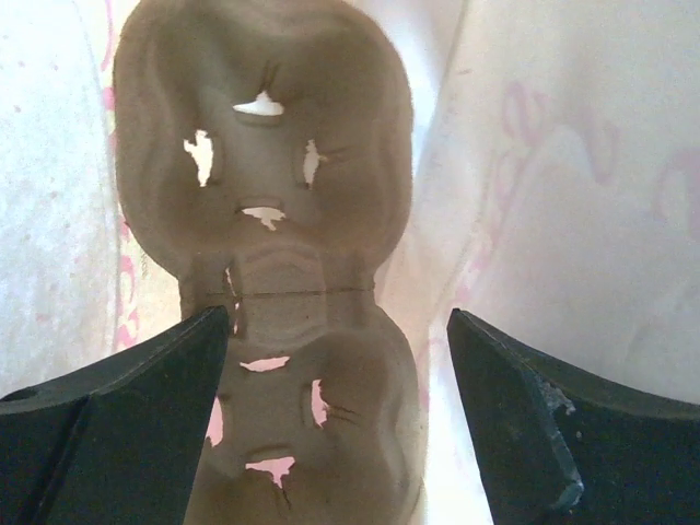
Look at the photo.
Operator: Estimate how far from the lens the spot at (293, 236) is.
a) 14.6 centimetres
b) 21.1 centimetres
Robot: a)
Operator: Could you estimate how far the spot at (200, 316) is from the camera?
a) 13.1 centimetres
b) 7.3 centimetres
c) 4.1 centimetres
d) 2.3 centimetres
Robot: a)
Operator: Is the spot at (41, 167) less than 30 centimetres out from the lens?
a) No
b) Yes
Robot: b)
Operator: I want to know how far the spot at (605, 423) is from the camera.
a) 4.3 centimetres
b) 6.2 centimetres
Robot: b)
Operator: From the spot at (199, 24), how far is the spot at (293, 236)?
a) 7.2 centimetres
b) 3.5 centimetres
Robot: a)
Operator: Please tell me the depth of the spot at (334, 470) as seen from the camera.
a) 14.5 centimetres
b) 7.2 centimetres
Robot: a)
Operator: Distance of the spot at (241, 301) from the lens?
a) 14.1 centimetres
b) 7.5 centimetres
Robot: a)
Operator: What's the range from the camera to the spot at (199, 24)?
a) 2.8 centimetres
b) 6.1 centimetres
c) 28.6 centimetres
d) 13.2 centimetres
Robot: d)
